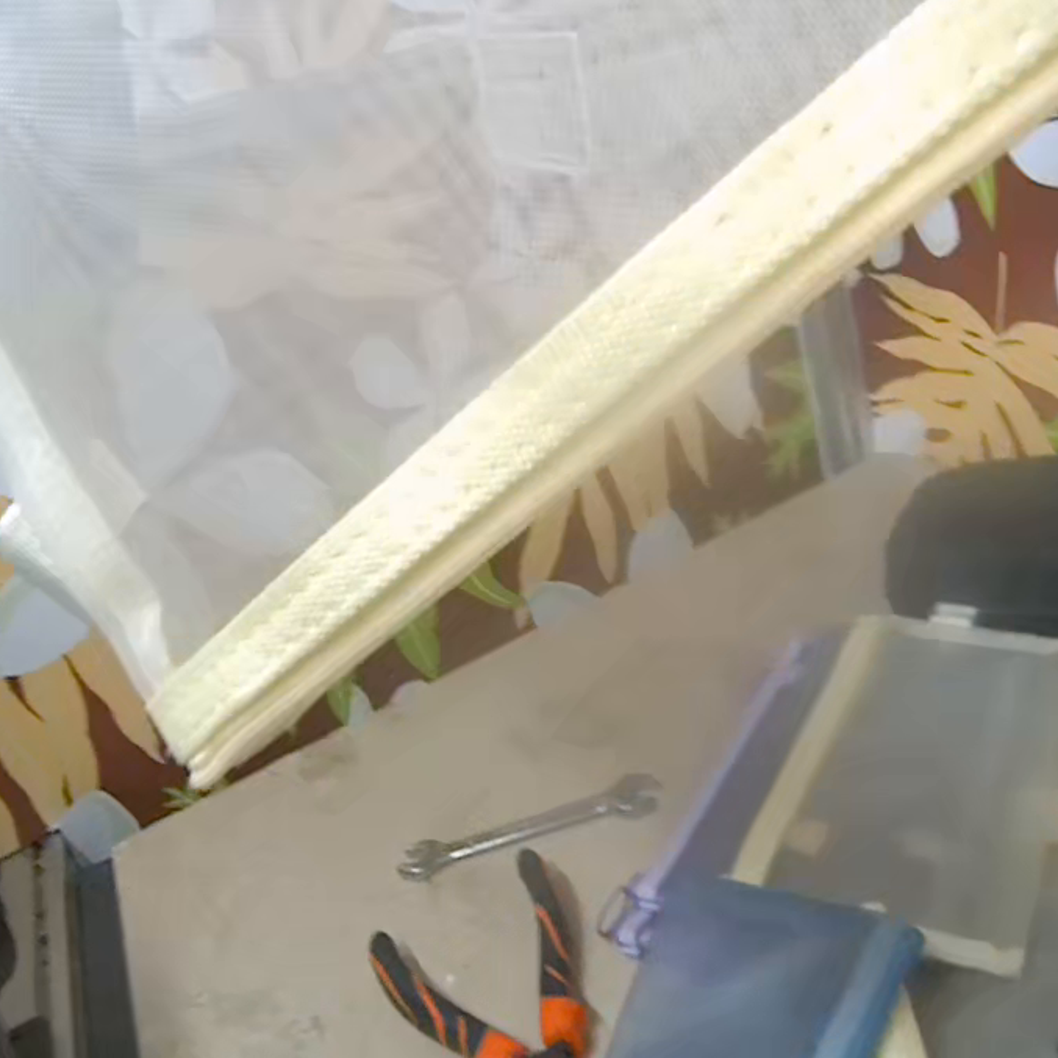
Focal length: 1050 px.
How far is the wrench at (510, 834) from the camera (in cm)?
58.3
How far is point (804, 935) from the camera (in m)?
0.405
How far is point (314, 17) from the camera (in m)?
0.143
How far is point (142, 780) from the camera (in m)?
0.755
